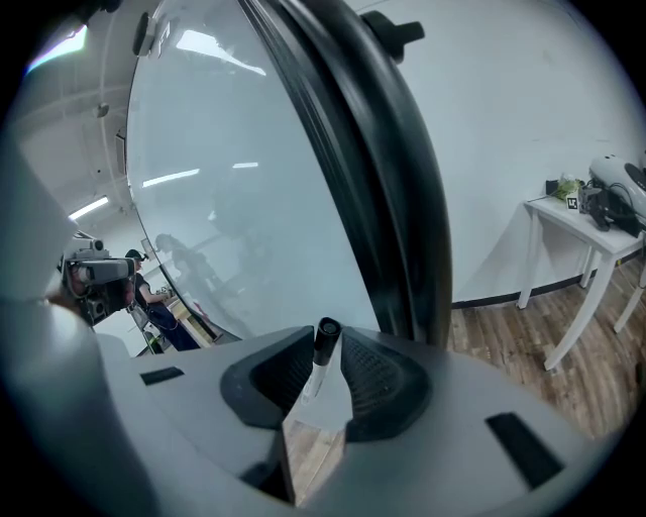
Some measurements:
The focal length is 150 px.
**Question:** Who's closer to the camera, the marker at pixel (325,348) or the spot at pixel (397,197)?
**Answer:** spot at pixel (397,197)

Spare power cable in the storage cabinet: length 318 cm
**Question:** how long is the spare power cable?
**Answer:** 318 cm

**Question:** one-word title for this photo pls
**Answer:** Workshop

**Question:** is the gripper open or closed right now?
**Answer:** closed on something

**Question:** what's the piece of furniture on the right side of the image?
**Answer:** a white table

